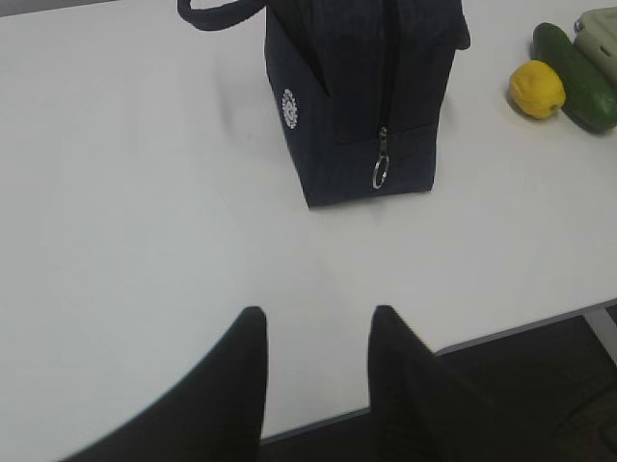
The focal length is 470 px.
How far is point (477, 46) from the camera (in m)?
0.573
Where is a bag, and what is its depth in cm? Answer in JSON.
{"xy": [357, 96], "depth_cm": 32.7}
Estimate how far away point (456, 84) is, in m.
0.529
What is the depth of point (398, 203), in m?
0.426
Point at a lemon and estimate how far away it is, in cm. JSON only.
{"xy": [537, 89], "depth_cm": 47.2}
